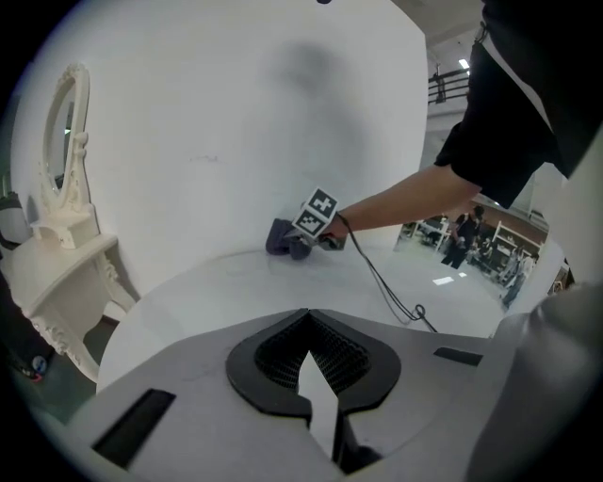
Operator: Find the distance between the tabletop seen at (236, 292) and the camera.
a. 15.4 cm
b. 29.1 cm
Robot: b
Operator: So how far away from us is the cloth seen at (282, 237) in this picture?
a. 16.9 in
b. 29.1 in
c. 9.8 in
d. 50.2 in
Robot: a
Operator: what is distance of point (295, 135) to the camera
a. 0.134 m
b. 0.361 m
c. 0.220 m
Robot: b
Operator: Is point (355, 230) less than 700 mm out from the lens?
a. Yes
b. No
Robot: a
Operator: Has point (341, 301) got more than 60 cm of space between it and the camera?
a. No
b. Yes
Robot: a
